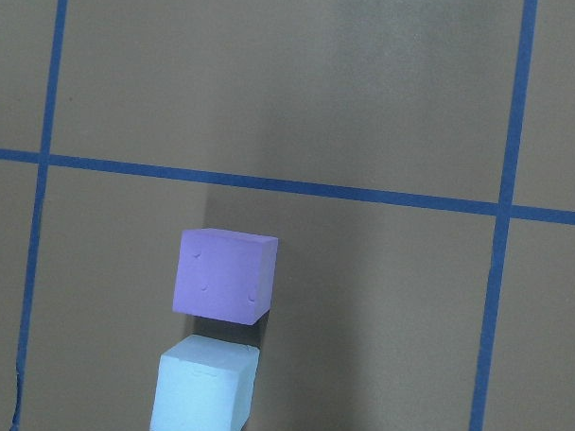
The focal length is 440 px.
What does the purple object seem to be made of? foam or plastic
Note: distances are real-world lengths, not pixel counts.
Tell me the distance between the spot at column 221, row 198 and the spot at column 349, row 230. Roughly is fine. About 4 inches.
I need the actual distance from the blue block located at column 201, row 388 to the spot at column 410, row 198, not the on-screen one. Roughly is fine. I get 8 inches.
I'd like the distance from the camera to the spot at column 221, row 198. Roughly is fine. The depth is 15 inches.
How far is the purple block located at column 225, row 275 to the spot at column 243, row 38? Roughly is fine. Looks like 8 inches.
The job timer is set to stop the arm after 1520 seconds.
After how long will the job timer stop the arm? The timer will stop the arm after 1520 seconds.
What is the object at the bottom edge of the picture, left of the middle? a light blue block
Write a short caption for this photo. A purple block and a light blue block sit on a grey surface marked with blue lines.
